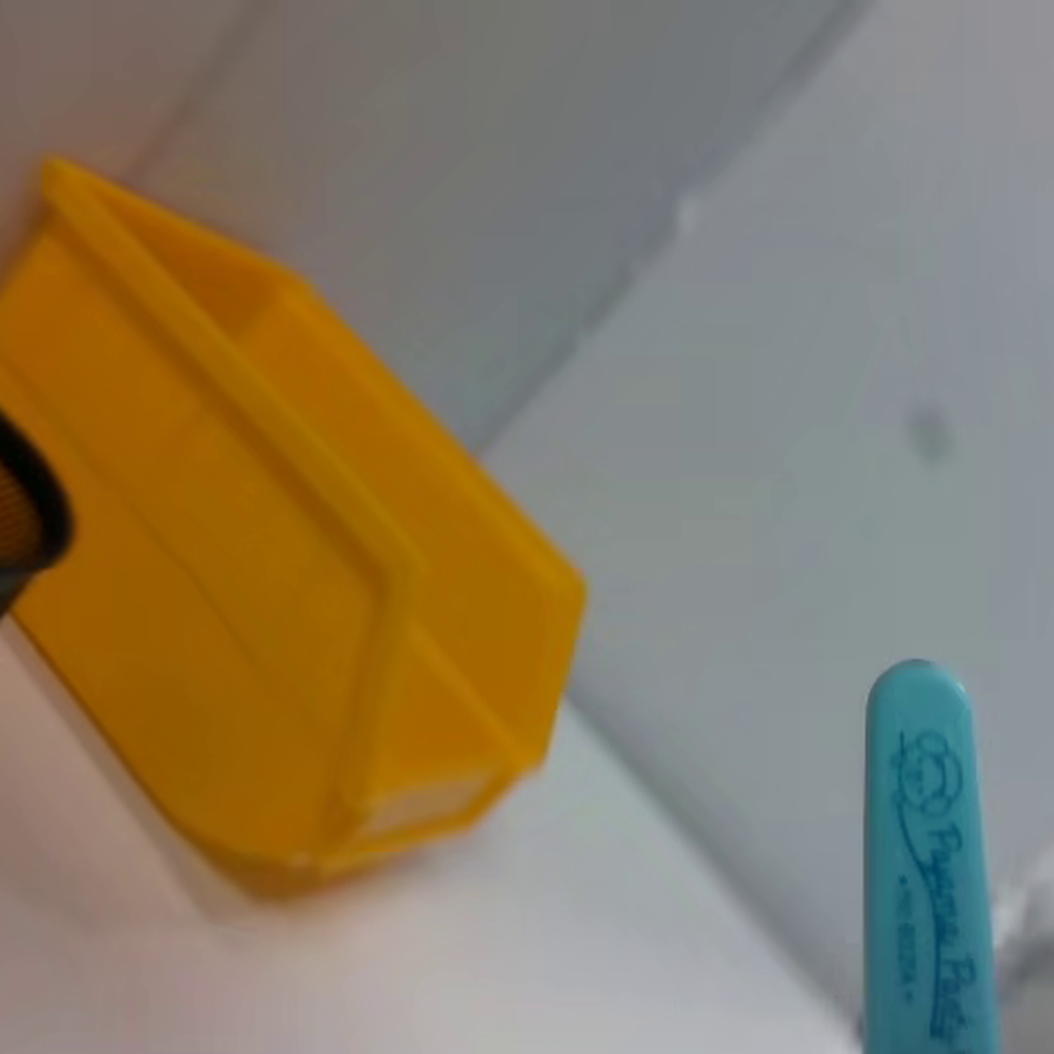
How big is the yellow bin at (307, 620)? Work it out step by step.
True size ≈ 24.0 cm
Edges: (1, 290), (482, 813)
Apparent size = √((482 - 1)² + (813 - 290)²) = 711 px
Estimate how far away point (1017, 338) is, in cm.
76.1
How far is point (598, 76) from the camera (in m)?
0.62
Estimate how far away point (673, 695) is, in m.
0.82
